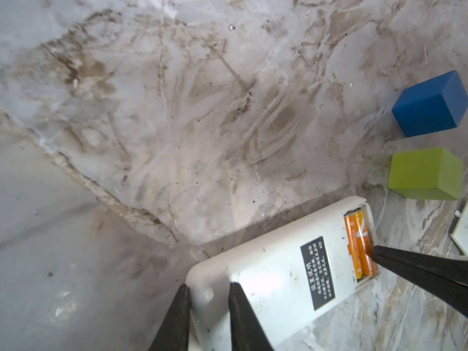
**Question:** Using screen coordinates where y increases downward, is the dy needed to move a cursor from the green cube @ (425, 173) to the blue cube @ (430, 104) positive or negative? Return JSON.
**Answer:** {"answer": "negative"}

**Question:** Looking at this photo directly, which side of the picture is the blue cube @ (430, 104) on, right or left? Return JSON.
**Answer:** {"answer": "right"}

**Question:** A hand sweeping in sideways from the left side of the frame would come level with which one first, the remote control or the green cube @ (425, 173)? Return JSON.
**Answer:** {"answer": "the remote control"}

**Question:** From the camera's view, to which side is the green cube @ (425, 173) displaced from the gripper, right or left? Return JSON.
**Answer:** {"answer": "right"}

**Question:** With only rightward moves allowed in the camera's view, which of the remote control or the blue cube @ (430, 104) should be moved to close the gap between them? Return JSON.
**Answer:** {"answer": "the remote control"}

